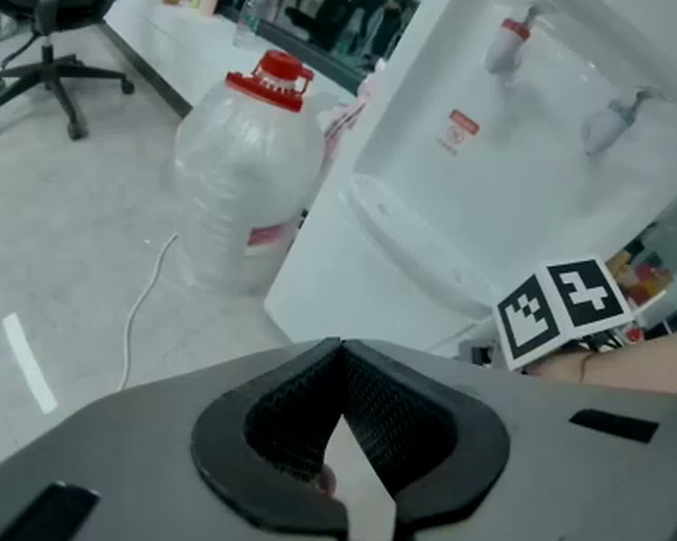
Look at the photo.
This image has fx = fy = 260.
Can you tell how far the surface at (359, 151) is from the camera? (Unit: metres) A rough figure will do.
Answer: 0.28 m
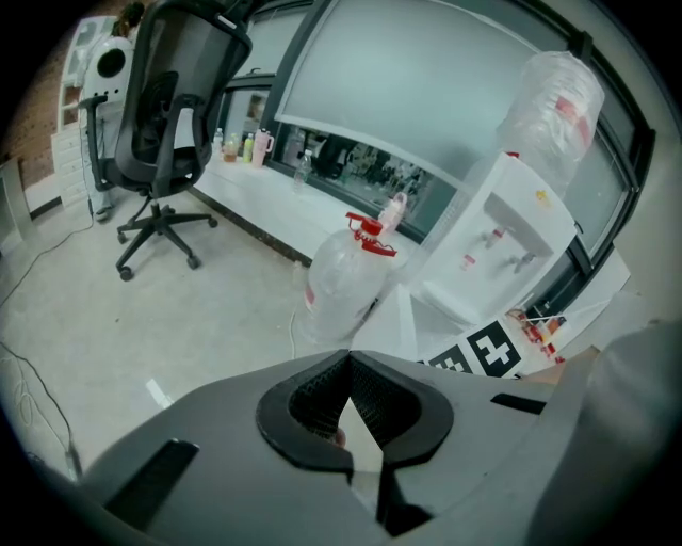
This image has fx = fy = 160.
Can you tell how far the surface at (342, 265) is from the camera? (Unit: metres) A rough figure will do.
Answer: 0.43 m
